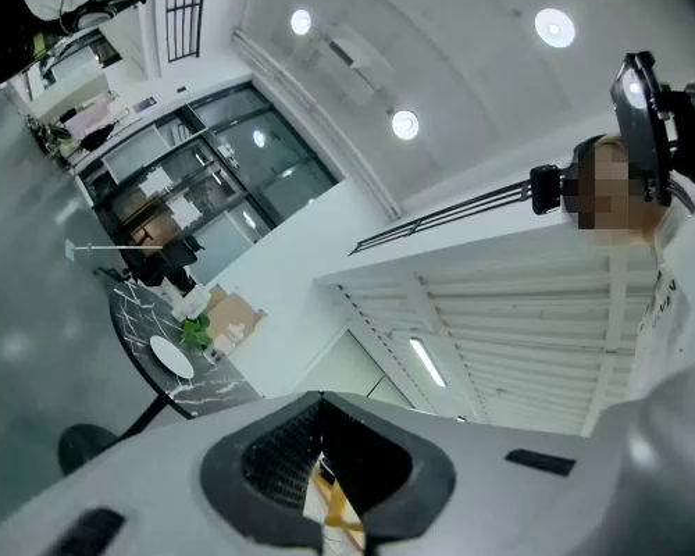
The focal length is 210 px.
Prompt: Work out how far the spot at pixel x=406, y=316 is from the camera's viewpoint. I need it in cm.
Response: 327.3 centimeters.

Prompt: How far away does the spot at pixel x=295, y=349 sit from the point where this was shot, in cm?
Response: 363.4 centimeters.

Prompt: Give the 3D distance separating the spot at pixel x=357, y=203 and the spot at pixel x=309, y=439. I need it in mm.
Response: 4788 millimeters.

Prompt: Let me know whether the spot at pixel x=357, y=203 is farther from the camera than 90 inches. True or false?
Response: True.

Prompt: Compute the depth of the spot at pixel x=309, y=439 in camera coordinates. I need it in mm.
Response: 84 millimeters.

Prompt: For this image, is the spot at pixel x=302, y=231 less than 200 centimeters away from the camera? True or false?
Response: False.

